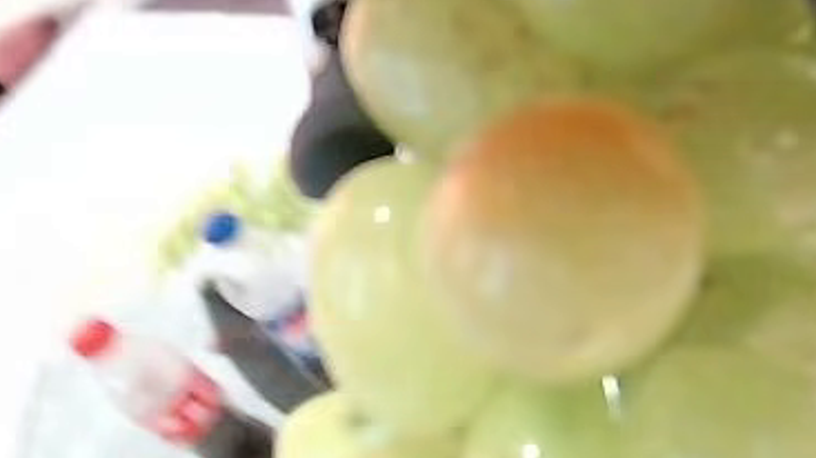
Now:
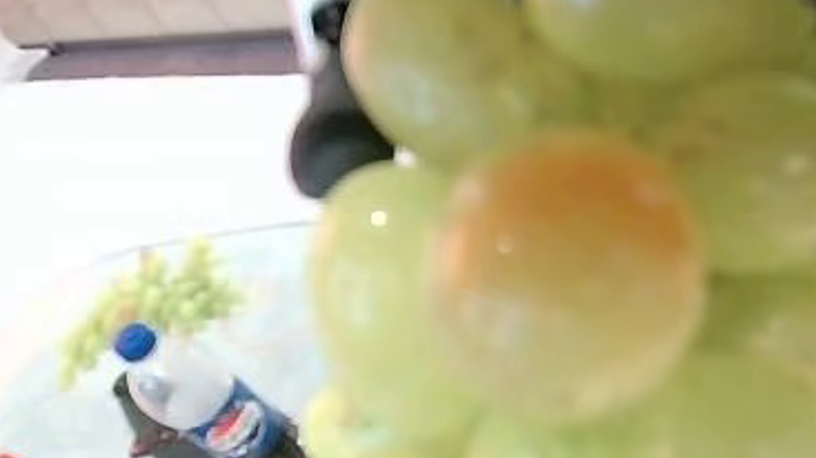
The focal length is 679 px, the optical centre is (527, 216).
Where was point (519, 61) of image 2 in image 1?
moved
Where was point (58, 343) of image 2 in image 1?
[152, 241]
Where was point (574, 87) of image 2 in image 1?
moved
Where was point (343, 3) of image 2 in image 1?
on the gripper
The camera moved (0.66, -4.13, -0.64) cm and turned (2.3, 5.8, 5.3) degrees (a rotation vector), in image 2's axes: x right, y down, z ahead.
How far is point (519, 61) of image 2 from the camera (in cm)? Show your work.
Same point in image 1: it moved, so can't triangulate
Depth ~ 7.7 cm
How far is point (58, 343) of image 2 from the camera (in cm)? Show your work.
Same point in image 1: (152, 241)
Lens distortion: small
Without the rotation = (152, 241) rotated by (-2.3, -5.8, -5.3) degrees = (61, 311)
Parallax in y = 311 - 343 = -32 px
Pixels from centre = 311 - 216 = 95 px
Depth = (focal length * move down - pixels from centre * move ahead) / parallax = (679 * (-4.13) - 95 * (-0.64)) / (-32) = (-2804.27 - (-60.8)) / (-32) = -2743.47 / (-32) = 85.7 cm
